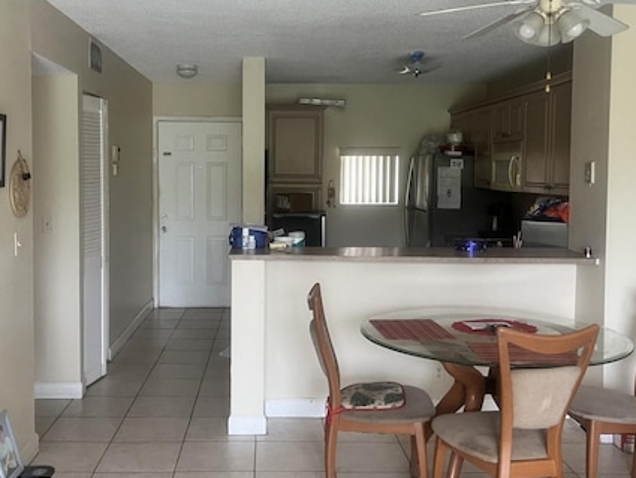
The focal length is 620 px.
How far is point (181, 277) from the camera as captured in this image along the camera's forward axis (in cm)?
620

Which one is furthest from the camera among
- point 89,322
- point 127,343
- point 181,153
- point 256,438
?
point 181,153

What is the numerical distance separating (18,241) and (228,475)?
149 cm

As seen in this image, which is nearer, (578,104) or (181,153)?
(578,104)

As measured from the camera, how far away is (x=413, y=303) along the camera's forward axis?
3.70 meters

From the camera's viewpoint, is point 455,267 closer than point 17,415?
No

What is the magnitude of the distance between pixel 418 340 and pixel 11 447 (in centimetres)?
164

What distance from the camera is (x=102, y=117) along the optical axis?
4183 mm

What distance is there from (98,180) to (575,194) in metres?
3.07

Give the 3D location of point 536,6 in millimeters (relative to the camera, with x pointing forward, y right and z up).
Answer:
(2289, 807, 861)

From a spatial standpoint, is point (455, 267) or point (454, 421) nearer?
point (454, 421)

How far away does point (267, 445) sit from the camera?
3344 millimetres

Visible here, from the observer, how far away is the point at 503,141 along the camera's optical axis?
4.95m

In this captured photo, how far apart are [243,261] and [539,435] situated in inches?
66.3

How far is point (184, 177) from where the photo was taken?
6.02m

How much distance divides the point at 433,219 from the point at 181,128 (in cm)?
256

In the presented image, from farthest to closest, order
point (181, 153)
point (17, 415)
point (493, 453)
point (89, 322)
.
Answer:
point (181, 153)
point (89, 322)
point (17, 415)
point (493, 453)

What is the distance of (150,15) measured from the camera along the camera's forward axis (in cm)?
330

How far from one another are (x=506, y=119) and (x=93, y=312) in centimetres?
343

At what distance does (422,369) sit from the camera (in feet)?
12.4

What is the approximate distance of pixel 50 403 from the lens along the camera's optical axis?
3.78 meters

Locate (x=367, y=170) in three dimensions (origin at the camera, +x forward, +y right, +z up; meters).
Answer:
(6.20, 0.49, 0.70)

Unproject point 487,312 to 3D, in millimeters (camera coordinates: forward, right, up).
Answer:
(3380, 897, -386)
